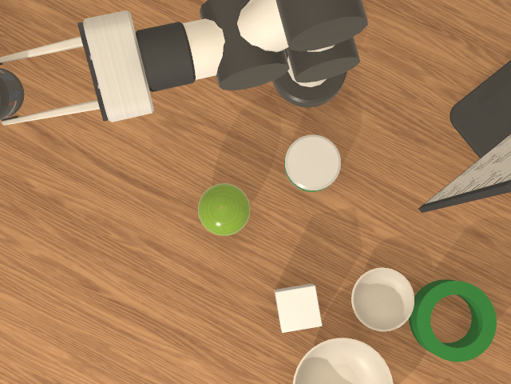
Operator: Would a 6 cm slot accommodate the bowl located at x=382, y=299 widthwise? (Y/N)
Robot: N
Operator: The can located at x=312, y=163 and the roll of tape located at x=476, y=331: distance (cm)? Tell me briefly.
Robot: Close to 34.5 cm.
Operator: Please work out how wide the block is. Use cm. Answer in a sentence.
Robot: My estimate is 5.8 cm.
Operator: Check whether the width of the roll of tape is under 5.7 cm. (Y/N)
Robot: N
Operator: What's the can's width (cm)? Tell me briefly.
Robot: Roughly 8.4 cm.
